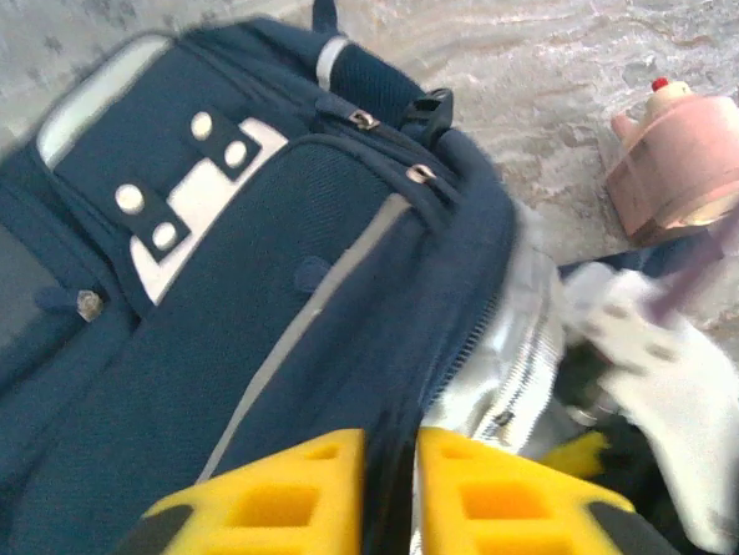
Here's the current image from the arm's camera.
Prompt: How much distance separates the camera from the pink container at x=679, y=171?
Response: It's 27.6 cm away.

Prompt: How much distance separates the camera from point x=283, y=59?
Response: It's 31.2 cm away.

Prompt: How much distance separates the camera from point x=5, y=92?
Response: It's 39.2 cm away.

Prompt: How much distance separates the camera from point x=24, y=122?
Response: It's 38.5 cm away.

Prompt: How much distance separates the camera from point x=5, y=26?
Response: It's 35.5 cm away.

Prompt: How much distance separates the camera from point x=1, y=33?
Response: It's 35.7 cm away.

